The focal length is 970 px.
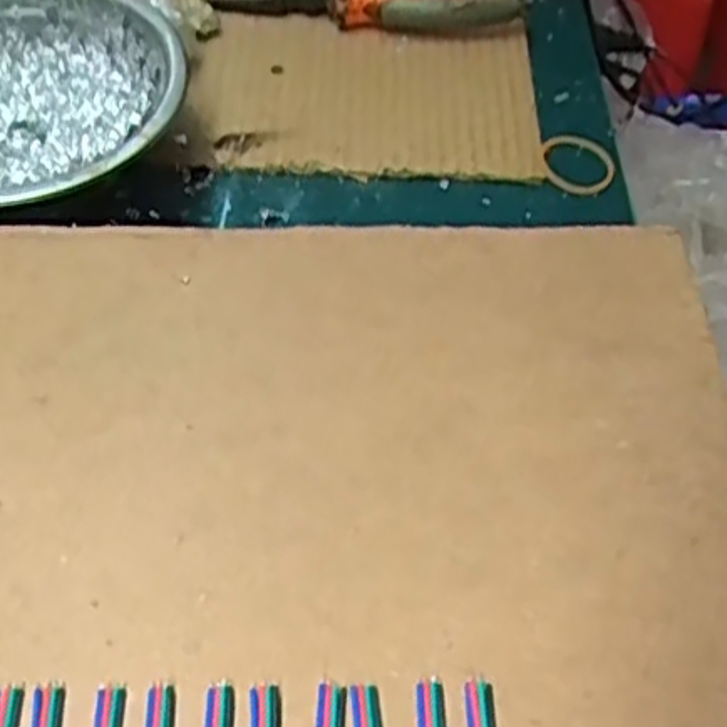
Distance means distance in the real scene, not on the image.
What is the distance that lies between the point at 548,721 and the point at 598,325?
0.122m

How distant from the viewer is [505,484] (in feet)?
0.871

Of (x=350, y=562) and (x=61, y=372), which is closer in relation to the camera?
(x=350, y=562)

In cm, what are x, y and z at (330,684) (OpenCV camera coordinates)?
(-0.8, 7.5, 22.6)

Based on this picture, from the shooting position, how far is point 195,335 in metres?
0.293

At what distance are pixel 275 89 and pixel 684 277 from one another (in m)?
0.193

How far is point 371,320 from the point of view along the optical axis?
296mm

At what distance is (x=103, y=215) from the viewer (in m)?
0.367

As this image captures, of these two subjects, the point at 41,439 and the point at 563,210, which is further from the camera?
the point at 563,210

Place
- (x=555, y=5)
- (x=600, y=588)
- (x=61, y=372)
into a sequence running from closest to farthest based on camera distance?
(x=600, y=588) → (x=61, y=372) → (x=555, y=5)

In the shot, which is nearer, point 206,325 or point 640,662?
point 640,662

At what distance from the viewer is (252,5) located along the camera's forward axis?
0.437 m

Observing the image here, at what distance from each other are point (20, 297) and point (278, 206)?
0.113 metres

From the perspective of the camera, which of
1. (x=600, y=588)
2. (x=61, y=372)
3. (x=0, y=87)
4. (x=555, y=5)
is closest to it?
(x=600, y=588)

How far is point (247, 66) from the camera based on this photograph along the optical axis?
0.422m

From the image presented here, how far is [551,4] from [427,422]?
0.265 metres

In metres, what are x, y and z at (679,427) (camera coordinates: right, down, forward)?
(0.089, 0.018, 0.278)

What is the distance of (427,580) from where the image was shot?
0.247 metres

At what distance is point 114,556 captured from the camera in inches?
9.71

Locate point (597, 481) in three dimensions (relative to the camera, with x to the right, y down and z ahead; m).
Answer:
(0.064, 0.032, 0.269)

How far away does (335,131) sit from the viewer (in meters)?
0.397

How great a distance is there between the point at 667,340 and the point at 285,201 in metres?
0.156

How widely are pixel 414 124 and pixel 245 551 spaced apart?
0.706ft
